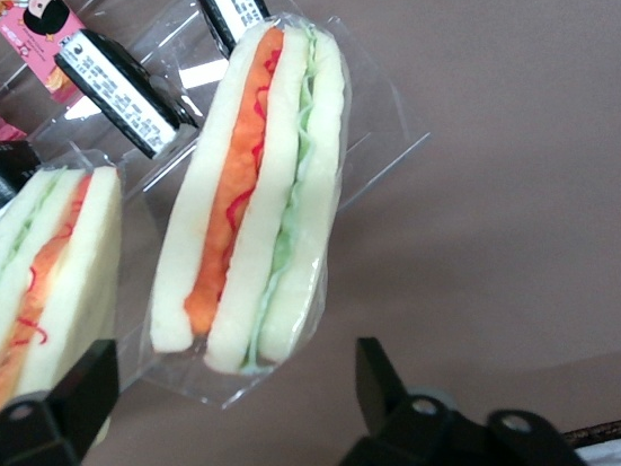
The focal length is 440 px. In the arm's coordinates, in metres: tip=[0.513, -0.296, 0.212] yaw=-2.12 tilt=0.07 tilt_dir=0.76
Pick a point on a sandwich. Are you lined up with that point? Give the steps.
Sandwich: pixel (241, 263)
Spot straight below the gripper: (274, 229)
Offset right in the picture: about 0.003 m
Offset up in the picture: about 0.035 m (as if seen from straight overhead; perspective puts the point's pixel below the landing spot)
Picture right, in the arm's axes = (cos(yaw), sin(yaw)) = (cos(-2.12), sin(-2.12)) = (-0.522, -0.853)
Picture up, in the arm's axes = (-sin(yaw), cos(yaw)) = (0.853, -0.522)
Move = offset right * picture right + offset up * picture up = 0.003 * (-0.522, -0.853) + 0.035 * (0.853, -0.522) = (0.028, -0.021) m
Goal = tip + move = (0.513, -0.296) + (0.028, -0.021) = (0.541, -0.317) m
Length of the move = sqrt(0.028^2 + (-0.021)^2) = 0.035 m
Lined up (within 0.02 m)? 0.035 >= 0.02, so no
